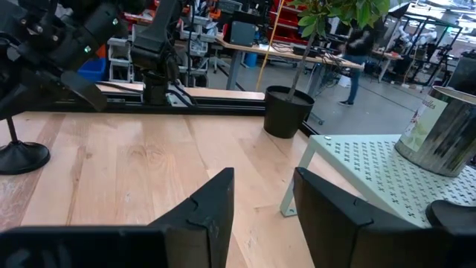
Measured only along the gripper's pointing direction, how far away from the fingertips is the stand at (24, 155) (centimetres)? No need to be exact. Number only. 21
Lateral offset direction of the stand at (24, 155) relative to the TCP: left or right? left
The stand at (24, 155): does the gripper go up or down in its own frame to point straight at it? down
